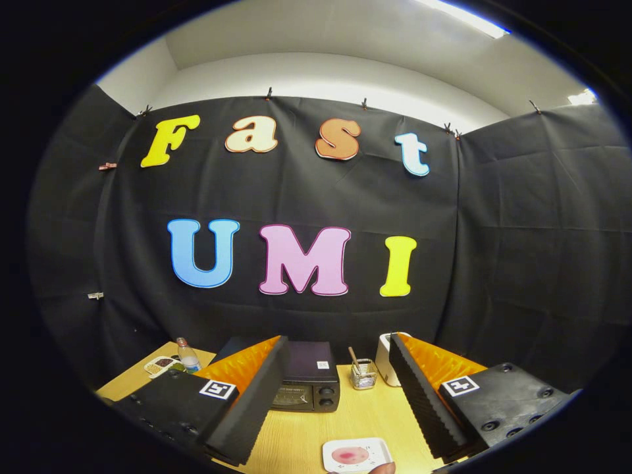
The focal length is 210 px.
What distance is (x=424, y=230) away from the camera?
32.67 inches

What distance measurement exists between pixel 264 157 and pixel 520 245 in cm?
115.9

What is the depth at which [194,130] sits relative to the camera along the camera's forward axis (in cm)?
74.1

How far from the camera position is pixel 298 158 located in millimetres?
775

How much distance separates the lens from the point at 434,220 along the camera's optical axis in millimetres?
837

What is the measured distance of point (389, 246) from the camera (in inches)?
31.87

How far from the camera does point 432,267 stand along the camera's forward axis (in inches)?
32.52

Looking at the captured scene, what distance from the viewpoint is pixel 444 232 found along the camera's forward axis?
83.9 cm

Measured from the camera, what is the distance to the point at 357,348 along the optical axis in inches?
30.63

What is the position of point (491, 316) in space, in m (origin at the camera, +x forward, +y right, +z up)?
(0.656, 0.799, -0.432)

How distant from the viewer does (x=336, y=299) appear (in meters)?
0.78

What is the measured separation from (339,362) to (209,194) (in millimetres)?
963

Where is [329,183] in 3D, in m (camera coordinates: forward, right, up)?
(0.793, 0.048, 0.237)

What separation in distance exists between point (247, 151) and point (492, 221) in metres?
1.14

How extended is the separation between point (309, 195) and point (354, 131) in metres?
0.39

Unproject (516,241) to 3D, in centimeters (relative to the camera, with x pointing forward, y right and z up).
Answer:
(60.0, 85.2, -1.6)

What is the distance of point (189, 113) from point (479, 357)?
2031mm

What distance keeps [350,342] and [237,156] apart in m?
0.99
